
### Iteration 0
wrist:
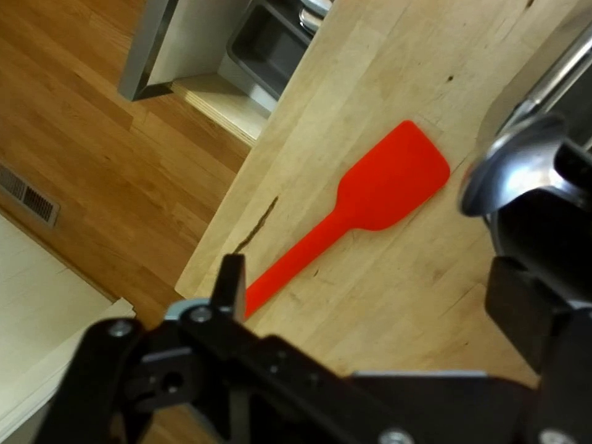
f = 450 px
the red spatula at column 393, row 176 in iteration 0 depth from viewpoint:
337 millimeters.
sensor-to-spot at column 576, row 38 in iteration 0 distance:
180 millimeters.

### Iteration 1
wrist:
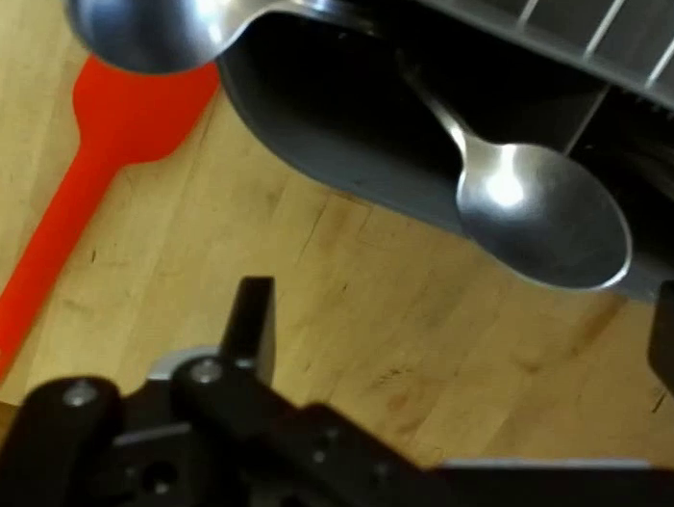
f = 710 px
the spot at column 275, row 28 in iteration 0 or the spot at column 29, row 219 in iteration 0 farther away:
The spot at column 29, row 219 in iteration 0.
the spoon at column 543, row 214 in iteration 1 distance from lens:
186 millimeters.
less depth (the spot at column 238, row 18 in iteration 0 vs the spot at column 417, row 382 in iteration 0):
The spot at column 417, row 382 in iteration 0.
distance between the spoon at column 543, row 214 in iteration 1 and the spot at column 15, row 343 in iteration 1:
321 millimeters.
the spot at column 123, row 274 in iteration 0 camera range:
1767 millimeters.
